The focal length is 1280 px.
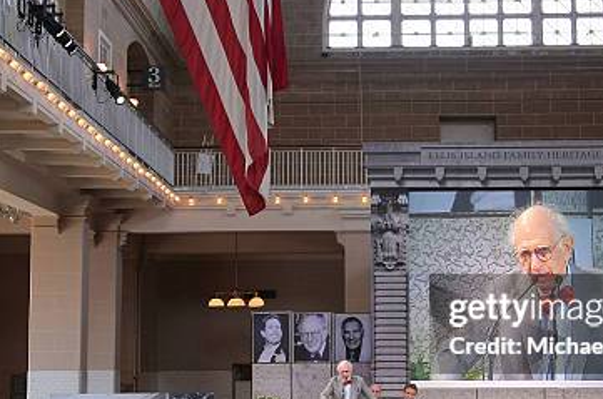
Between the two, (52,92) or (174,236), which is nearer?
(52,92)

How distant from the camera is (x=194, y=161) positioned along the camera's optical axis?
2779 cm

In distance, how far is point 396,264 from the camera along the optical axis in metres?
21.7

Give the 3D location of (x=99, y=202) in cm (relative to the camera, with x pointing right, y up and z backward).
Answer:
(-385, -6, -2457)

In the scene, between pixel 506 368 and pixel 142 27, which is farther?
pixel 142 27

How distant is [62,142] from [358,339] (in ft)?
26.1

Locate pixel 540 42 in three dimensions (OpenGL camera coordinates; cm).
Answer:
(621, 408, -3322)

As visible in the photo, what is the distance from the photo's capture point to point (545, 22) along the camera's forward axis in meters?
33.3

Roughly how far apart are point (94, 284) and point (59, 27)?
29.0 ft

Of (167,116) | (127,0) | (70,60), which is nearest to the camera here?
(70,60)

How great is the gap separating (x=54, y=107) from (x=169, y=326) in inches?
677

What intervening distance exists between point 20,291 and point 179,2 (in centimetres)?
2694

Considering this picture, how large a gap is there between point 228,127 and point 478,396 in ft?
50.6

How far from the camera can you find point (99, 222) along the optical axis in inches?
997

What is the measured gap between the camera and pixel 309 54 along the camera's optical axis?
109ft

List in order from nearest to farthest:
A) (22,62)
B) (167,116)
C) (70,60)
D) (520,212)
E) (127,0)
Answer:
(22,62), (70,60), (520,212), (127,0), (167,116)

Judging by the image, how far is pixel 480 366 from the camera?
21.4 metres

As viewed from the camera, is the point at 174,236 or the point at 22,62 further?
the point at 174,236

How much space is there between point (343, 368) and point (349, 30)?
62.0 ft

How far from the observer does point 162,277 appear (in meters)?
33.2

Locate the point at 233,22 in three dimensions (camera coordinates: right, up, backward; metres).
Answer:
(-0.38, 0.99, -7.22)

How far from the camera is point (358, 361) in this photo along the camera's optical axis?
78.4ft

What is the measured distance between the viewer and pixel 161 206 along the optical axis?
25.0 meters
